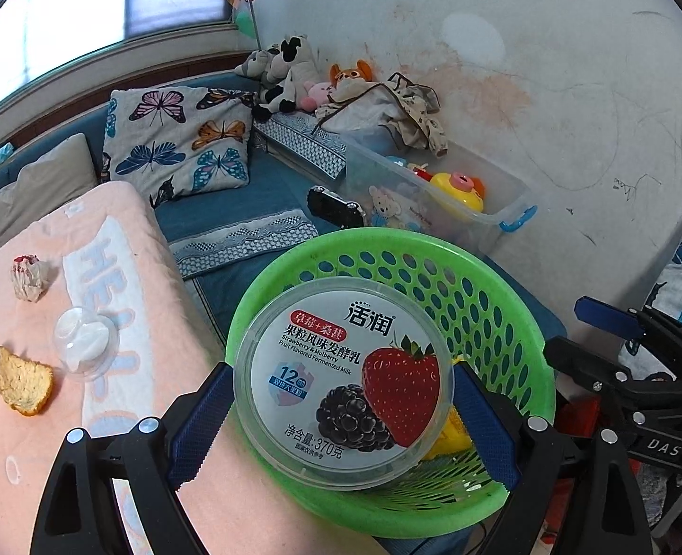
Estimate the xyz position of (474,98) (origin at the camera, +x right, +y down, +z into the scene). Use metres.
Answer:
(0.360, -0.487, 0.619)

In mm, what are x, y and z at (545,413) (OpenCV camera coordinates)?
(161, 105, 168)

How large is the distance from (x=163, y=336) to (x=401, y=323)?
0.616ft

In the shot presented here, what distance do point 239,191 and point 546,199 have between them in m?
0.922

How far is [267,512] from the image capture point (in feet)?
0.418

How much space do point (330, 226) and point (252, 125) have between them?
0.632 metres

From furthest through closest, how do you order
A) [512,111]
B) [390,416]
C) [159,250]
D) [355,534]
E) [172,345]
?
[512,111]
[159,250]
[172,345]
[355,534]
[390,416]

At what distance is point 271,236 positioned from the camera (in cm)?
74.3

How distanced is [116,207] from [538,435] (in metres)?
0.469

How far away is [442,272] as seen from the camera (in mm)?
302

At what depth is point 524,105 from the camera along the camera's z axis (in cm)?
52.3

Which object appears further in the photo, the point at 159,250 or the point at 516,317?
the point at 159,250

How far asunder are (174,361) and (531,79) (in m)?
0.851

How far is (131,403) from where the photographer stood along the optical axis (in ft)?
0.516

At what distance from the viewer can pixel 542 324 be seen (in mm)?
638

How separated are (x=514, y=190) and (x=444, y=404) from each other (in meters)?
0.746

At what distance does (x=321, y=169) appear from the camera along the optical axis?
86.1 cm

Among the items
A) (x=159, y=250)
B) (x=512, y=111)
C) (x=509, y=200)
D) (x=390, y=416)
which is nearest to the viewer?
(x=390, y=416)

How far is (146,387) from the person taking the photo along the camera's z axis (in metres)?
0.168

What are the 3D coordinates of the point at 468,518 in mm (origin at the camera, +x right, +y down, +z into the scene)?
(77, 143, 116)

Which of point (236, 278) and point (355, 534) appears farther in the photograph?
point (236, 278)

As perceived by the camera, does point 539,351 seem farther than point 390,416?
Yes

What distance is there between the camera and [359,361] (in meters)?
0.108
